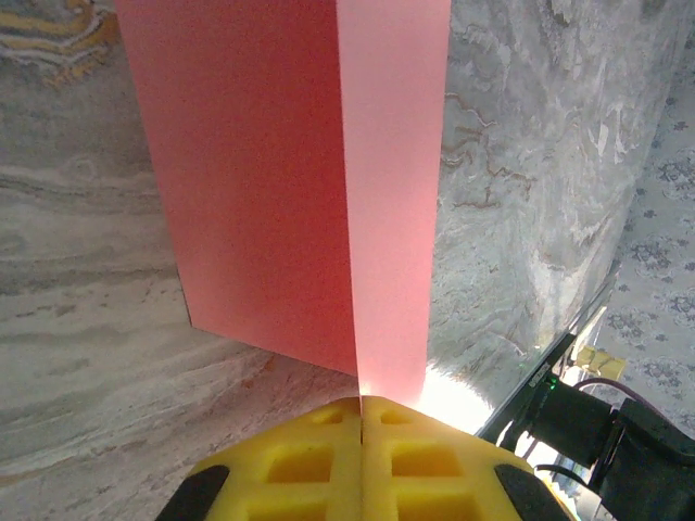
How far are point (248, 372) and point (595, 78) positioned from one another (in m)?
0.27

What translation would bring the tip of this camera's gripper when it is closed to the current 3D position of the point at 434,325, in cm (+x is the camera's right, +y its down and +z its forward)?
(3.7, -0.5, 10.8)

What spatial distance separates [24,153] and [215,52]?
0.03 meters

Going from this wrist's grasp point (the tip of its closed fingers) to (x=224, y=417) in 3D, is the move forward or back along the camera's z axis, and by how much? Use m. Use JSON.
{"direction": "forward", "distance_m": 0.024}

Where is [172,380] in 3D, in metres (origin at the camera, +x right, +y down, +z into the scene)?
(-0.043, 0.028, 0.100)

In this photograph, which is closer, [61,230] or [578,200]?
[61,230]

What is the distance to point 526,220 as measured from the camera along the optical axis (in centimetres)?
24.9

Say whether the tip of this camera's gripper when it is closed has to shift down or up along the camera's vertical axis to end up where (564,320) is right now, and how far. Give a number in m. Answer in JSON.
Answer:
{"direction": "down", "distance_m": 0.026}

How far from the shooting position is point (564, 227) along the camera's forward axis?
31.6cm

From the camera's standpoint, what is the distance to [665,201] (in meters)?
0.56

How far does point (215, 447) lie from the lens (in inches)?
4.64

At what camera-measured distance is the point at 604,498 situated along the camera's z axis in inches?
13.75

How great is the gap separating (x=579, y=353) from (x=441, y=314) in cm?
44.1

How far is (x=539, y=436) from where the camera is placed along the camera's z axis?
393 mm

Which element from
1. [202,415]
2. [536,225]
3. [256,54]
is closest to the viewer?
[256,54]

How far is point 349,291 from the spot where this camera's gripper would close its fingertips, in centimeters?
3.5

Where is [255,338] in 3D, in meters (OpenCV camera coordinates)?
(-0.021, 0.016, 0.091)

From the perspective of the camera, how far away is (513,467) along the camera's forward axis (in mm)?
62

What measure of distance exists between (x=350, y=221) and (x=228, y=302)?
0.118 feet

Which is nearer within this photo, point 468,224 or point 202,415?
point 202,415

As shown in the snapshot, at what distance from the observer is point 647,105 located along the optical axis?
0.40m

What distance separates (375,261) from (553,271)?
299 mm

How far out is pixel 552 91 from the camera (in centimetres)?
21.5

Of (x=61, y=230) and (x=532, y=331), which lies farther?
(x=532, y=331)

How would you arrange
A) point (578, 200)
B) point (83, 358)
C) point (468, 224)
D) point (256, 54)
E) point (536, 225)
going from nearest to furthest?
point (256, 54) < point (83, 358) < point (468, 224) < point (536, 225) < point (578, 200)

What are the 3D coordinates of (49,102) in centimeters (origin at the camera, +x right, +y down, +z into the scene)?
(-4.7, -2.5, 6.6)

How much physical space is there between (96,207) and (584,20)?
24.6 cm
